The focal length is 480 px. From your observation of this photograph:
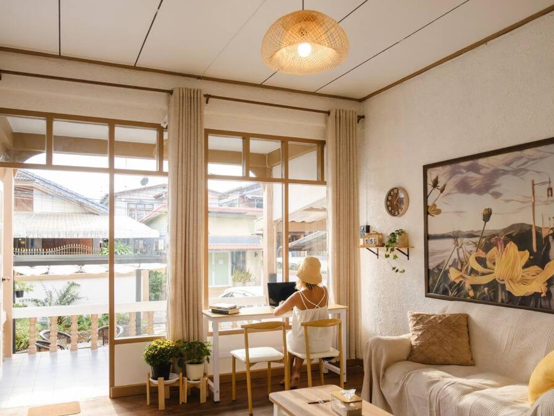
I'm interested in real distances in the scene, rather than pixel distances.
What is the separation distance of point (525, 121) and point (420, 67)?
1.24 meters

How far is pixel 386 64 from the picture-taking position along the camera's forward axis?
4.42m

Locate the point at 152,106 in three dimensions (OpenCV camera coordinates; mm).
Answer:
(-1212, -980, 4586)

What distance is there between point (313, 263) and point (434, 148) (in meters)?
1.54

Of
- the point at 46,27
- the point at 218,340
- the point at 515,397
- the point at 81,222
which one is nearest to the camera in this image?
the point at 515,397

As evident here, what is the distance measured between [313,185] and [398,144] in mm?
1061

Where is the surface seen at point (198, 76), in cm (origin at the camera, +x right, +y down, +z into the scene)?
(-78, -129, 468)

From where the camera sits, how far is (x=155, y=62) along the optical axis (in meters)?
4.35

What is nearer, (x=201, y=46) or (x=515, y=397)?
(x=515, y=397)

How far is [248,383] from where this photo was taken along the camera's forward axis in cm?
391

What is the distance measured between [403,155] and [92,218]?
162 inches

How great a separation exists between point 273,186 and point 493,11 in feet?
8.84

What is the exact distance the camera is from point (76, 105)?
4306 millimetres

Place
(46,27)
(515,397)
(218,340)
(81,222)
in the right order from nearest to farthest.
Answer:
(515,397)
(46,27)
(218,340)
(81,222)

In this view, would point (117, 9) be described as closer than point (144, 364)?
Yes

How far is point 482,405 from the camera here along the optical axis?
290cm

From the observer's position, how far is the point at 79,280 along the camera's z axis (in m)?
6.53

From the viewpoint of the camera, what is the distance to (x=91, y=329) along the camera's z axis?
612cm

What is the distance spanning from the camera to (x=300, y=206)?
5.36m

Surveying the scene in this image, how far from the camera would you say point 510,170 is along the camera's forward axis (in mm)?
3690

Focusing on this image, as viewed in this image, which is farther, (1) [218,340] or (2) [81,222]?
(2) [81,222]

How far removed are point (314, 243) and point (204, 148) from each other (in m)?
1.63

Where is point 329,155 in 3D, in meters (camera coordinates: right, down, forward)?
(0.58, -0.58, 5.29)
